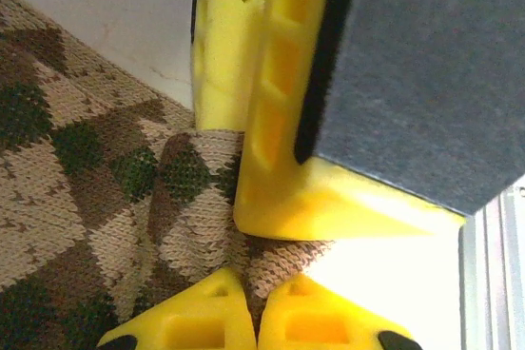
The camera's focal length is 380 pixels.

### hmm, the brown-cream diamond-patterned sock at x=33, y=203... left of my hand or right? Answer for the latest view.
left

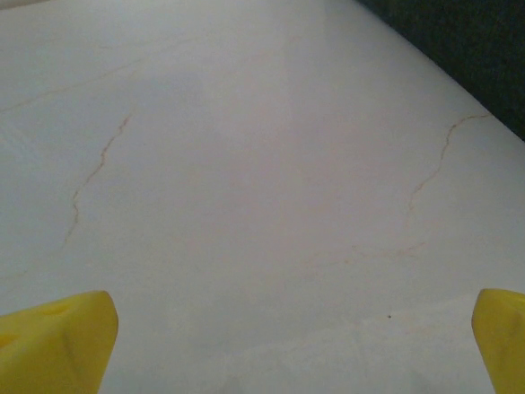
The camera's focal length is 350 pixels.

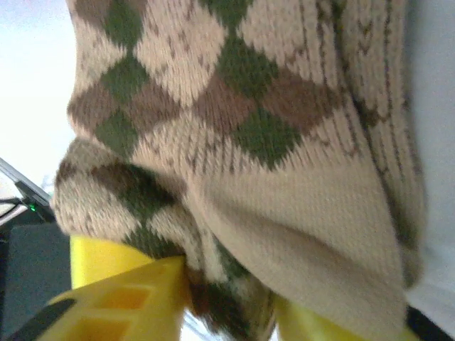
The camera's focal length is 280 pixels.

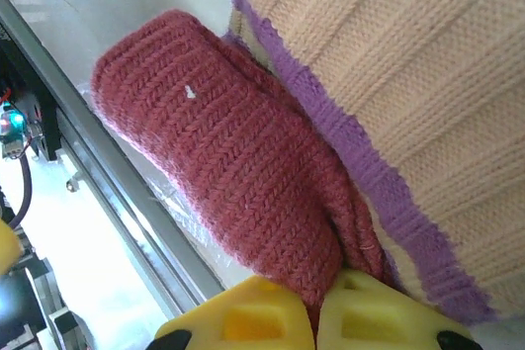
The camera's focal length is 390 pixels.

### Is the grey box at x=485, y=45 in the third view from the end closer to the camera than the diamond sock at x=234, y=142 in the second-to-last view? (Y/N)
N

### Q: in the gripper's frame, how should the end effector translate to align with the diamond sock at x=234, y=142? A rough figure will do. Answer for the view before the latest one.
right: 1mm, then up: 47mm

